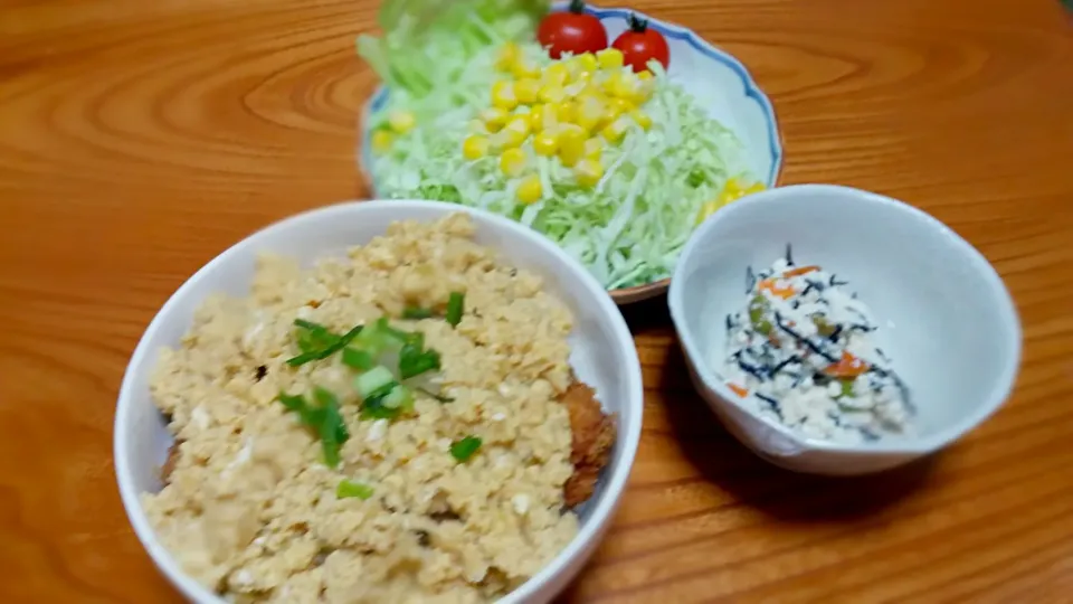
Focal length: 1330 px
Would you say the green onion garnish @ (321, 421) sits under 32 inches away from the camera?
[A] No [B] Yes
B
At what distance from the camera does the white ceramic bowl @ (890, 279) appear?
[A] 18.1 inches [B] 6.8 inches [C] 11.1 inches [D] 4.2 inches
A
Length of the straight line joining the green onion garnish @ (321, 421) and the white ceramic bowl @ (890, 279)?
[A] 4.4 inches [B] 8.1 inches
B
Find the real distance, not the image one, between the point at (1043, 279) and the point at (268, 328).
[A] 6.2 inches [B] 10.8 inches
B
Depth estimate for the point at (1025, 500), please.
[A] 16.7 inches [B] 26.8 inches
A
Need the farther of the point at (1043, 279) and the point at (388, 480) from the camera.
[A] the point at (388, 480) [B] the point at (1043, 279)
B
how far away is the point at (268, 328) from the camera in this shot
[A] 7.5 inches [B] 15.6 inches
B
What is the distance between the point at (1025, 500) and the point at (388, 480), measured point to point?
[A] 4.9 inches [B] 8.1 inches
B
